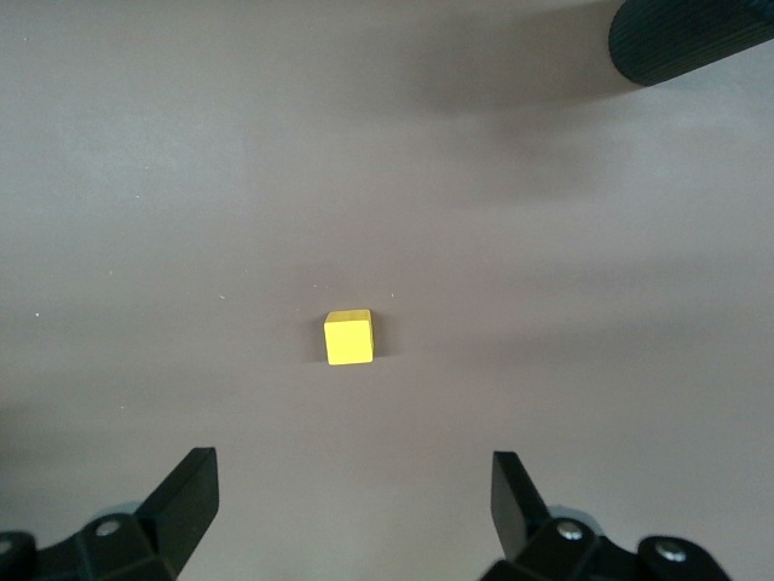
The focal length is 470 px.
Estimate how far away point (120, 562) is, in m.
0.096
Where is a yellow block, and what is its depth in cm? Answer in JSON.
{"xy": [347, 327], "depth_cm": 50.7}
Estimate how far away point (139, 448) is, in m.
0.590
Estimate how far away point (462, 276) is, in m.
0.552
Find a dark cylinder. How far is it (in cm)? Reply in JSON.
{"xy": [662, 39], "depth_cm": 40.6}
